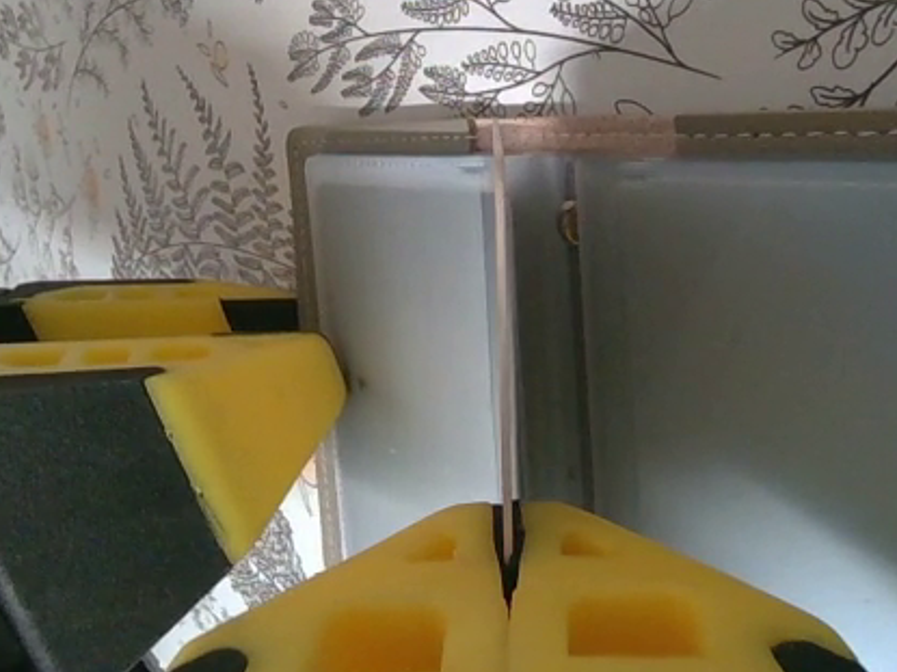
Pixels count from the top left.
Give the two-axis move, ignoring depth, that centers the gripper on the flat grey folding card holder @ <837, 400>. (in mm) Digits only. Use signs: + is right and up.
+38, +12
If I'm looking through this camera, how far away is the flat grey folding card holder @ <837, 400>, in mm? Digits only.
97
